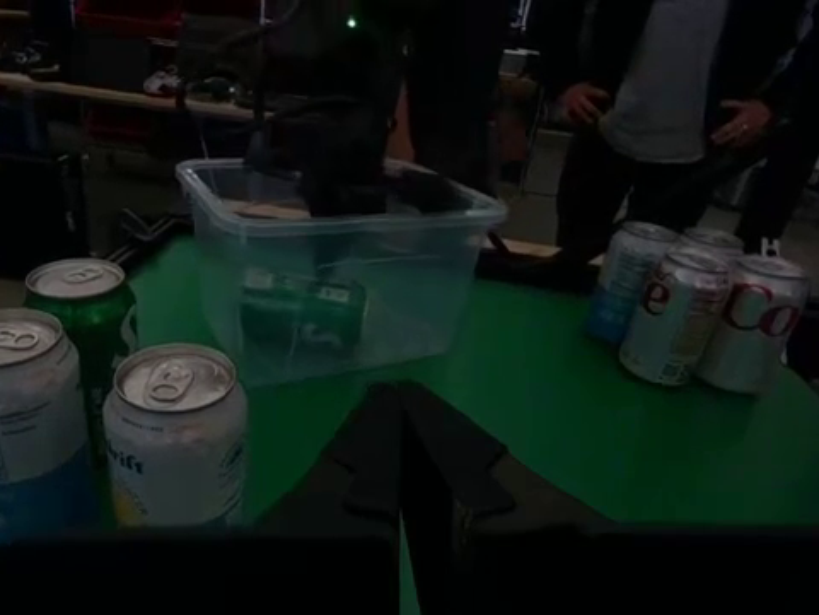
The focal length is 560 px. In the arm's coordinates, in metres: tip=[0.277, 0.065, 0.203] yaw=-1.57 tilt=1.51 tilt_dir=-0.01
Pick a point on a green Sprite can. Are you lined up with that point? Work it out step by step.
Green Sprite can: pixel (79, 289)
Where the gripper would land, going straight down: below the image
Offset right in the image: about -0.155 m
Offset up in the image: about 0.204 m
Image right, in the arm's axes = (cos(yaw), sin(yaw)) = (cos(-1.57), sin(-1.57)) = (0.001, -1.000)
Image up, in the arm's axes = (-sin(yaw), cos(yaw)) = (1.000, 0.001)
Move = offset right * image right + offset up * image up = -0.155 * (0.001, -1.000) + 0.204 * (1.000, 0.001) = (0.204, 0.155) m
New position = tip + move = (0.277, 0.065) + (0.204, 0.155) = (0.481, 0.220) m
Distance to move = sqrt(0.204^2 + 0.155^2) = 0.256 m
Lined up (within 0.02 m)? 0.256 >= 0.02, so no
